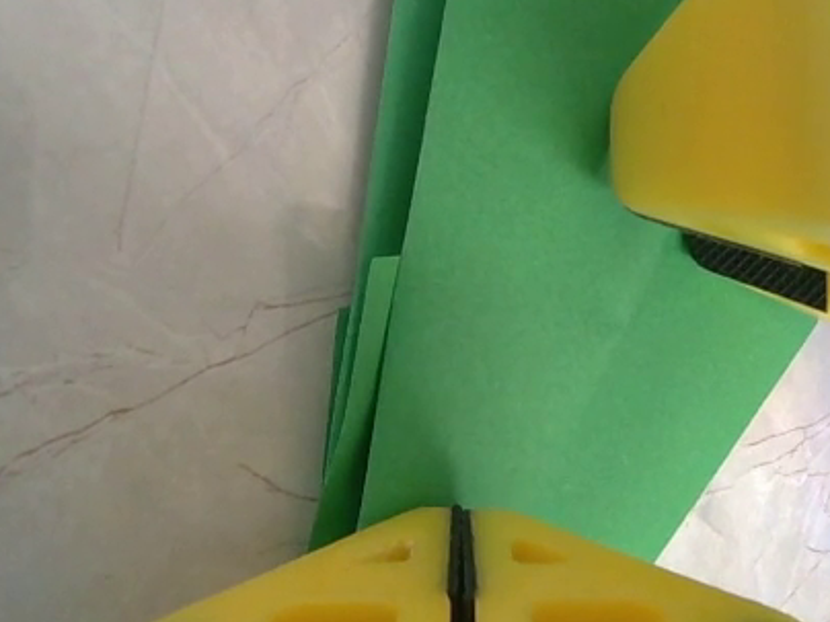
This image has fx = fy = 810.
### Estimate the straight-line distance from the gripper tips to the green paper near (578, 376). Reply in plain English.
roughly 2.8 centimeters

